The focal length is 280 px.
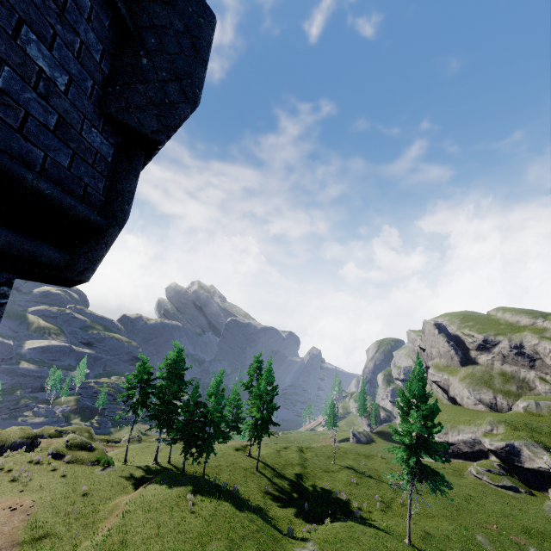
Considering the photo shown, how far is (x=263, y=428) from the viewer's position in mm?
33781

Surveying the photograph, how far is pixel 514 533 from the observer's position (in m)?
28.1

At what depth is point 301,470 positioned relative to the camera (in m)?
35.8

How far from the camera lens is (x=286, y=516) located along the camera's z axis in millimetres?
26266

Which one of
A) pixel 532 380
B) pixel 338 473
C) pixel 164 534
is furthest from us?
pixel 532 380

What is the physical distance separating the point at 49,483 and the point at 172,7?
37.8 metres

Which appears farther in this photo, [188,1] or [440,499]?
[440,499]

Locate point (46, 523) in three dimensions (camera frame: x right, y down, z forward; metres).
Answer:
(-17.42, 18.80, 20.92)

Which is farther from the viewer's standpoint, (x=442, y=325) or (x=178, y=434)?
(x=442, y=325)

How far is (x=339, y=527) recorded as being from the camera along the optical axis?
23328mm

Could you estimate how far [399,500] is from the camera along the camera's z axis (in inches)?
1233

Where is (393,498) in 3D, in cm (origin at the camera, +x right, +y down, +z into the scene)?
(1361, 2577, 3191)

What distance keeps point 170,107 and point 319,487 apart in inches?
1597

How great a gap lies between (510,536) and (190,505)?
3157cm

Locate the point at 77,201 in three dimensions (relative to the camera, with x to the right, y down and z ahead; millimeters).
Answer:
(-1487, -552, 2064)

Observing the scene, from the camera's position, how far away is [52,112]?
1825mm

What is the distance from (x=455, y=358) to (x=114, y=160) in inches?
3245

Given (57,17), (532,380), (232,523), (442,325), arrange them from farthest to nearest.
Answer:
1. (442,325)
2. (532,380)
3. (232,523)
4. (57,17)

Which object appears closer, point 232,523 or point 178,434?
point 232,523

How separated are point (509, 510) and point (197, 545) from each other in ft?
119

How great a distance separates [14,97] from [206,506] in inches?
1133

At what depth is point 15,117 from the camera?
5.27 ft

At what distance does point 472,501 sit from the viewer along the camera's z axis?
108 ft
